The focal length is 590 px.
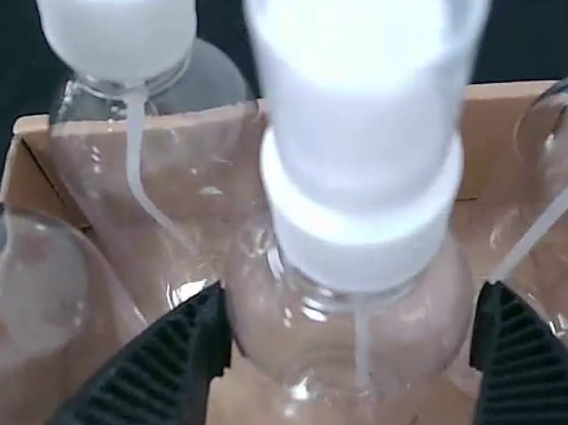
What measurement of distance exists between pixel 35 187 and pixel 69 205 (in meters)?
0.021

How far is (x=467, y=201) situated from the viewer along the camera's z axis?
0.198 metres

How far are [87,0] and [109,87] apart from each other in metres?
0.018

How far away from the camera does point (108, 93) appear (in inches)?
3.85

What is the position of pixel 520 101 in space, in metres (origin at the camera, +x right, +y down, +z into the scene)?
(0.063, -0.030, 0.158)

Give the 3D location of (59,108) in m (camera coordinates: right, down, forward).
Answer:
(-0.041, -0.019, 0.109)

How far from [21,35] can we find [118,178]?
0.184 meters

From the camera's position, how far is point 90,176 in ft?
0.361

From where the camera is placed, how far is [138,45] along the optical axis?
0.088m

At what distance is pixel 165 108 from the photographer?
0.100 m

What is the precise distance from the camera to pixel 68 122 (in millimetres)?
106

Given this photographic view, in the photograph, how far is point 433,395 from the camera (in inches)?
6.70

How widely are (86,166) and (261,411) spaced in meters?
0.097

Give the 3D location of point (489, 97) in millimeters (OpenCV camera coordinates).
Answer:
(55, -31, 158)

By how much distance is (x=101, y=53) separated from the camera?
89 mm

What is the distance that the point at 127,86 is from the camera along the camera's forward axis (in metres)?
0.095
